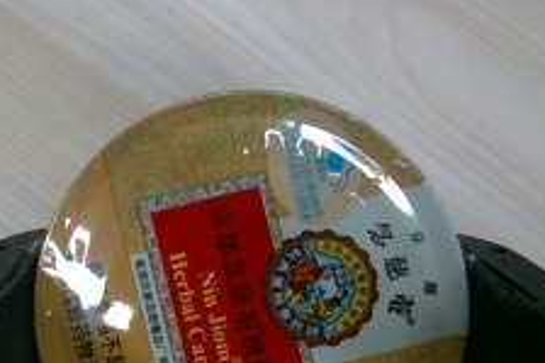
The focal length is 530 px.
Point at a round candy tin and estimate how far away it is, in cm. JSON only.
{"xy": [251, 300], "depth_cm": 7.3}
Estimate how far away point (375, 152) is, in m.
0.075
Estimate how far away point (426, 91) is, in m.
0.165
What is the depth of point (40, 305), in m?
0.076
